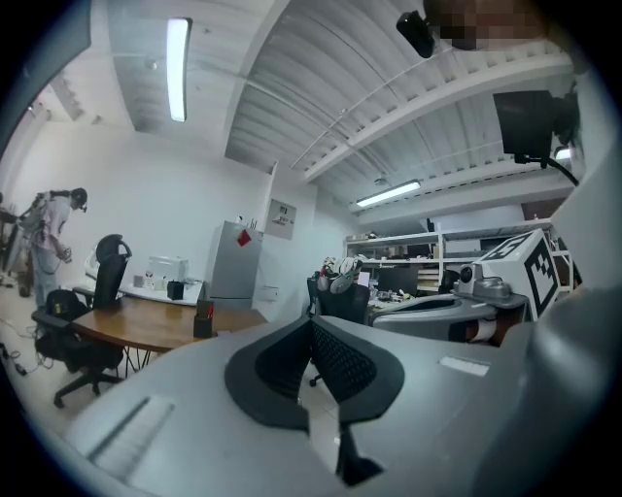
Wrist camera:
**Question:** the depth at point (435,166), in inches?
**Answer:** 73.5 inches.

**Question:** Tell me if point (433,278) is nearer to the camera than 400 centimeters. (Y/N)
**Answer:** Y.

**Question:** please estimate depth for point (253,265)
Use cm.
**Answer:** 173.4 centimeters.

